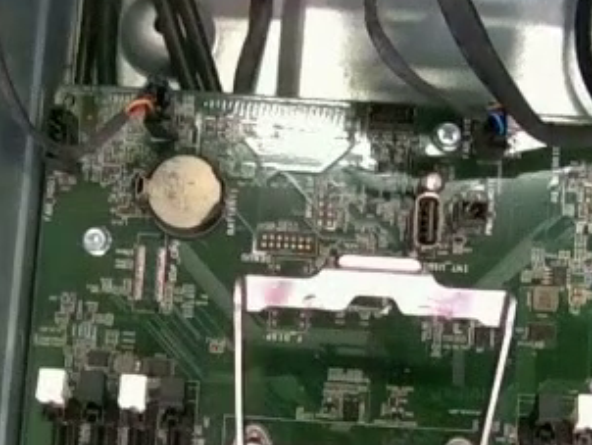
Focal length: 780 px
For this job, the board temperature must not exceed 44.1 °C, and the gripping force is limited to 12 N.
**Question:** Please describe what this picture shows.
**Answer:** The picture shows a green circuit board inside a metal chassis, with a coin cell battery, a metal bracket with wire arms, dark cables, and black and white connectors.

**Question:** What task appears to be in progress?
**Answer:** Computer hardware assembly or servicing

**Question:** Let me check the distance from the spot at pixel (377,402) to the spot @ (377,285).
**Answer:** Roughly 5.4 centimeters in a straight line.

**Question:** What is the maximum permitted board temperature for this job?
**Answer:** 44.1 °C

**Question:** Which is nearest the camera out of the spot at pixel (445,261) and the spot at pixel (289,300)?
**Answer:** The nearer one is the spot at pixel (289,300).

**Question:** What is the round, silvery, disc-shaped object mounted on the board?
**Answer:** A coin cell battery

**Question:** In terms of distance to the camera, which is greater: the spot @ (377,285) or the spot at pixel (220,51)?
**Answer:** The spot at pixel (220,51) is deeper.

